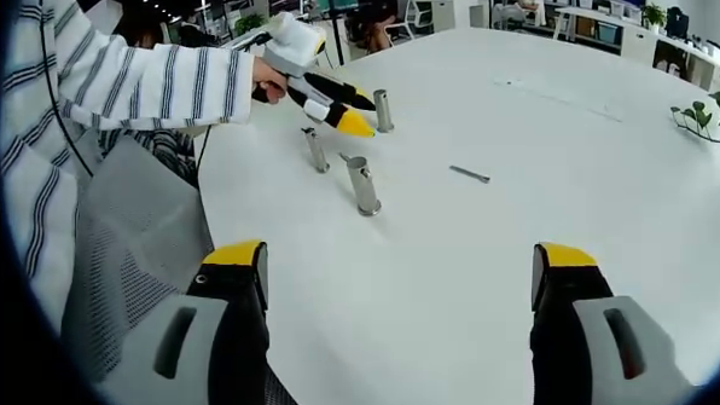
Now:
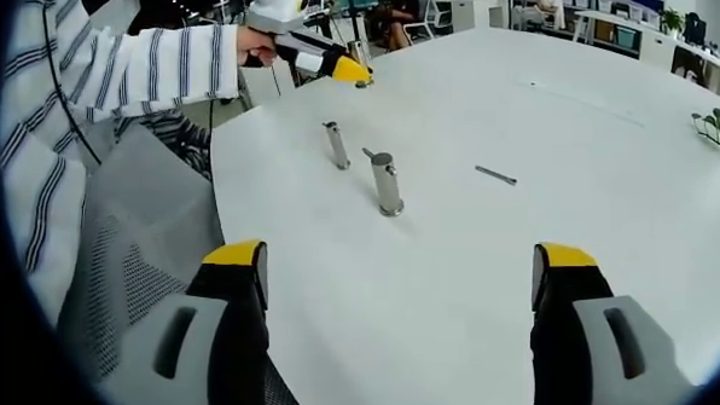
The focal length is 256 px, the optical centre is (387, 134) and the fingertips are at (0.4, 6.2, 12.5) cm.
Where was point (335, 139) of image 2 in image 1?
[313, 144]
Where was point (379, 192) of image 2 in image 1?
[357, 194]
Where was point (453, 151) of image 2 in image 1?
[429, 152]
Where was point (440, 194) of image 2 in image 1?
[416, 194]
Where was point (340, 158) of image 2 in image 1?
[319, 162]
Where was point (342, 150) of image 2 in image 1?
[321, 154]
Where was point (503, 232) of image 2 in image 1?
[478, 230]
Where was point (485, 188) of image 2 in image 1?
[460, 188]
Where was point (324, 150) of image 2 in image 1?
[303, 154]
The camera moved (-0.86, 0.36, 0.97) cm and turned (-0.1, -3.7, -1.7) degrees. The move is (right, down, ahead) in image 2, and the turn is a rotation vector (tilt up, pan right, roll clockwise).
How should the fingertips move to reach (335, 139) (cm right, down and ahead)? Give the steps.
In image 1: (313, 144)
Lens distortion: small
Corrected for the turn = (313, 144) rotated by (0.1, 3.7, 1.7) degrees = (330, 141)
Disparity in x = 330 − 335 = -5 px, too small to triangulate
Depth by eye ≈ 30.5 cm
Right of the camera ≈ -6.4 cm
Down from the camera ≈ 0.7 cm
From the fingertips = (right, down, depth) − fingertips = (-6.4, 0.7, 30.5) − (0.4, 6.2, 12.5) = (-6.8, -5.5, 18.0) cm
Between the fingers? no
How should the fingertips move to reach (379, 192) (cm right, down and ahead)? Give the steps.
In image 1: (357, 194)
Lens distortion: small
Corrected for the turn = (357, 194) rotated by (0.1, 3.7, 1.7) degrees = (372, 193)
Disparity in x = 372 − 379 = -7 px, too small to triangulate
Depth by eye ≈ 24.1 cm
Right of the camera = (x − centre x) × depth ÷ focal length = (379 − 387) × 24.1 ÷ 256 = -0.8 cm
Down from the camera = (y − centre y) × depth ÷ focal length = (192 − 134) × 24.1 ÷ 256 = 5.5 cm
From the fingertips = (right, down, depth) − fingertips = (-0.8, 5.5, 24.1) − (0.4, 6.2, 12.5) = (-1.2, -0.7, 11.6) cm
Between the fingers? no
